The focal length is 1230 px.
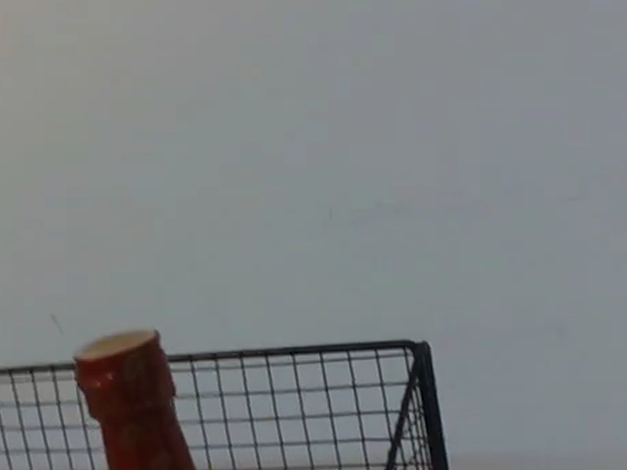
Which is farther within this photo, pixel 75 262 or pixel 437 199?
pixel 75 262

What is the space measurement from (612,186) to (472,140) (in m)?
0.069

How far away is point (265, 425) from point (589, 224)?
0.216 meters

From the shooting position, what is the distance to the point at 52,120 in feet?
2.281

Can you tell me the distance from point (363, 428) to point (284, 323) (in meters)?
0.073

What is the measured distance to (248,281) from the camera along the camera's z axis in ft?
2.233

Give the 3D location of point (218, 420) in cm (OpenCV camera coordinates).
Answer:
(-5.5, 10.8, 71.2)

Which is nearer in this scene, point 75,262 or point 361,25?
point 361,25

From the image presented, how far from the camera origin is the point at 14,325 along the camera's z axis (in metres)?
0.750

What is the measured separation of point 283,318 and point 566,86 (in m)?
0.195

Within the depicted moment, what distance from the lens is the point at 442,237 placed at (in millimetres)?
632

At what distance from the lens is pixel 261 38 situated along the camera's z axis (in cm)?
63.7

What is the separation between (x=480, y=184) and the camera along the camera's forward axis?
61.7 centimetres

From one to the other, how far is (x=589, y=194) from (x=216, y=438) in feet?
0.846

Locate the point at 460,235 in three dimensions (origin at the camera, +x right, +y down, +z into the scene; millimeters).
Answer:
(73, 1, 629)

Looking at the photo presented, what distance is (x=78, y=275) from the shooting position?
72.1cm

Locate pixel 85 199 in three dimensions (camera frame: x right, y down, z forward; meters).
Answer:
(-0.131, -0.021, 0.703)

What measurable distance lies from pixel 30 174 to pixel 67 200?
27 mm

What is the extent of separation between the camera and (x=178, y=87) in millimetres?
661

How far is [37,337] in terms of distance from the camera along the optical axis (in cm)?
74.7
